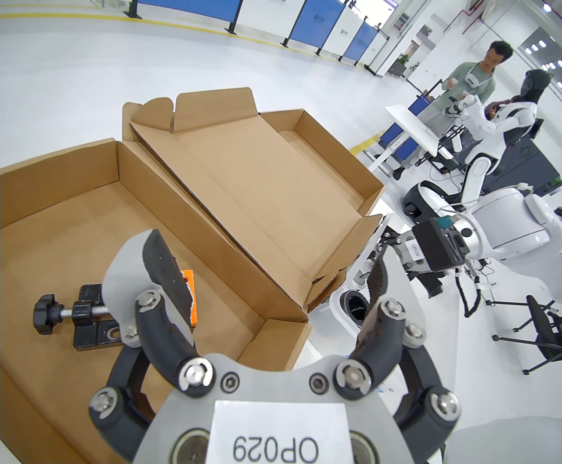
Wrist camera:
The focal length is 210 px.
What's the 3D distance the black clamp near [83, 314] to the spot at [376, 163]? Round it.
2.6 m.
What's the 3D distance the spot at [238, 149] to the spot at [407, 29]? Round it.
7.2 m.
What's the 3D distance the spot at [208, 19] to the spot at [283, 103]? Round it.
1.9 m.
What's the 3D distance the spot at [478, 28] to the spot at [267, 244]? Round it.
7.7 m.
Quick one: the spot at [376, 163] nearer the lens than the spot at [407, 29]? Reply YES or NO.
YES.
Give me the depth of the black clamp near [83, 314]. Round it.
0.2 m.
